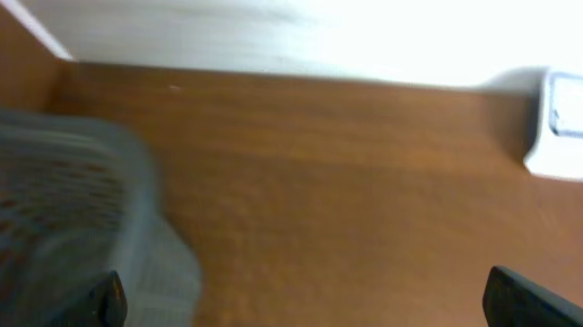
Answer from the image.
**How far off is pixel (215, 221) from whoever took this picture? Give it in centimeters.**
52.4 cm.

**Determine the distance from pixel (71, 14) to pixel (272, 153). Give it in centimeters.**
37.3 cm.

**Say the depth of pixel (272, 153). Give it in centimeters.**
56.1 cm.

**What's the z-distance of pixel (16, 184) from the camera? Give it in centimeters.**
38.3 cm.

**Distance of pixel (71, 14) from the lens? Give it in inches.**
22.3 in.

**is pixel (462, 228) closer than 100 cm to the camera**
Yep.

